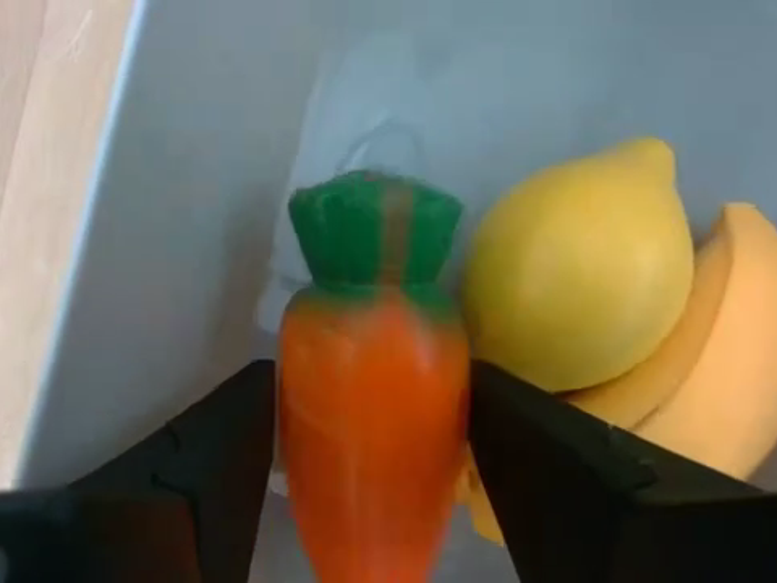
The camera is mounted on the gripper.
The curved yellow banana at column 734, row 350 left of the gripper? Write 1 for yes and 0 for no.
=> 0
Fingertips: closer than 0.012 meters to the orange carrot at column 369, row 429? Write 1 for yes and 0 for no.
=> 0
